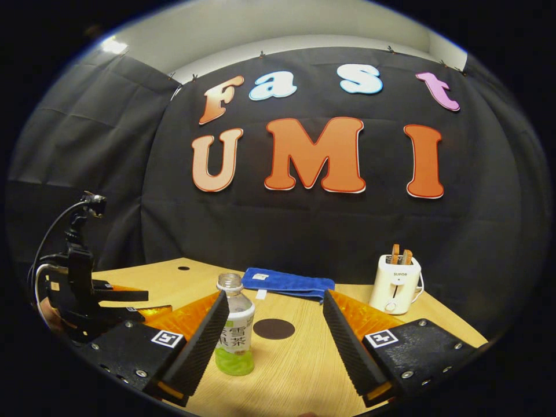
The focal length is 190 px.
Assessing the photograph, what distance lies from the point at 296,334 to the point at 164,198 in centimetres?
90.7

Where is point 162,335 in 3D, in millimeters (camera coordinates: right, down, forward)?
(-57, 71, 57)

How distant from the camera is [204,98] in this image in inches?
32.83

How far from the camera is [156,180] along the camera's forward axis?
87.7cm

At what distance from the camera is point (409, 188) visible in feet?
1.61

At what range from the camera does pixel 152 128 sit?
2.987ft

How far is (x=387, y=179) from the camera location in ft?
1.72

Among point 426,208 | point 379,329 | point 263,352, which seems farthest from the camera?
point 426,208

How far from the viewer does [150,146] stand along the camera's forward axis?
3.024 feet

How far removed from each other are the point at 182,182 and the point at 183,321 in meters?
0.87

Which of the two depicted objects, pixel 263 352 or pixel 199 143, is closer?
pixel 263 352

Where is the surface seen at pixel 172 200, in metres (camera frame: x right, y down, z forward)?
(-0.525, -0.051, 0.826)

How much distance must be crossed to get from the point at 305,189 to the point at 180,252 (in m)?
0.69

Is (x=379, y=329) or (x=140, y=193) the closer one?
(x=379, y=329)

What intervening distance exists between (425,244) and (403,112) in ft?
1.78

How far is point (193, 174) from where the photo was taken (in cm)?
79.1

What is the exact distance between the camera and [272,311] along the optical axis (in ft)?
1.34

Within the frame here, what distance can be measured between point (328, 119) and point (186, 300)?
2.665 feet

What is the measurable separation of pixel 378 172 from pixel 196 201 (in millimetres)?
742

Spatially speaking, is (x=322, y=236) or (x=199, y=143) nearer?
(x=322, y=236)

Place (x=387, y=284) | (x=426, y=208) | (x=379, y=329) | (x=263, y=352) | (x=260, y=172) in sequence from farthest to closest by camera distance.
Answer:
(x=260, y=172)
(x=426, y=208)
(x=387, y=284)
(x=263, y=352)
(x=379, y=329)

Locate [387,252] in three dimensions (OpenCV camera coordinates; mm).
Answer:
(368, 163, 530)

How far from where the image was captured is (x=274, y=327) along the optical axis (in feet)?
1.10
